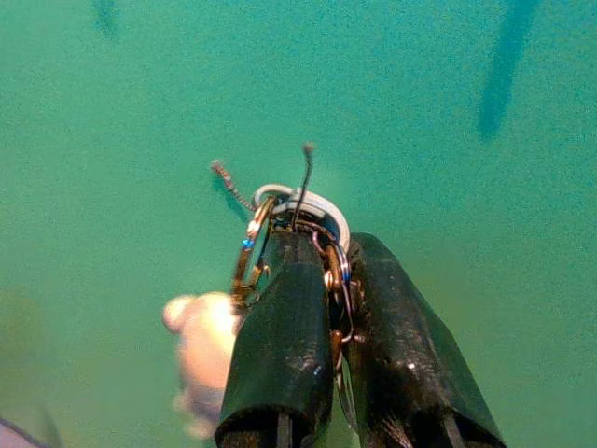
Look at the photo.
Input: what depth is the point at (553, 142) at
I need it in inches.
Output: 3.7
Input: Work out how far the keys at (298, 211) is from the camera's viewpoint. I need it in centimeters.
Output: 9.8
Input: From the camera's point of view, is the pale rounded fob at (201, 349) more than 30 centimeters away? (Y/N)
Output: N
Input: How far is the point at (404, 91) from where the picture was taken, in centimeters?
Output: 9.8
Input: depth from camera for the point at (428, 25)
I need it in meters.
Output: 0.092
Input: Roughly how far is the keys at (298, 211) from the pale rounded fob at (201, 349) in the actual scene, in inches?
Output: 1.8
